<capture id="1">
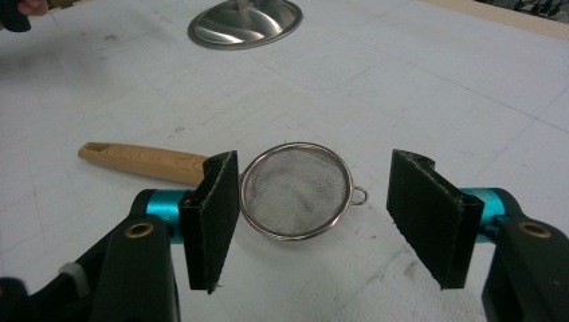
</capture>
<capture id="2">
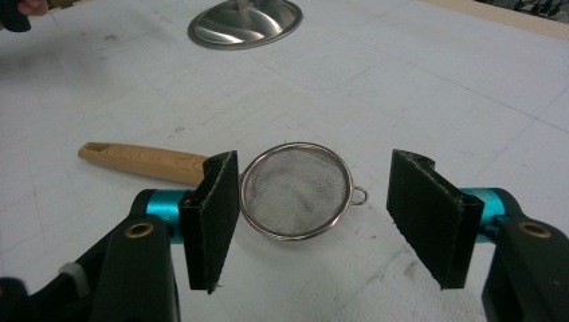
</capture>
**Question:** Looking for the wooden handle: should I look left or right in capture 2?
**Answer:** Left.

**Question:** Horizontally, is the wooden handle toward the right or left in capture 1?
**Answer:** Left.

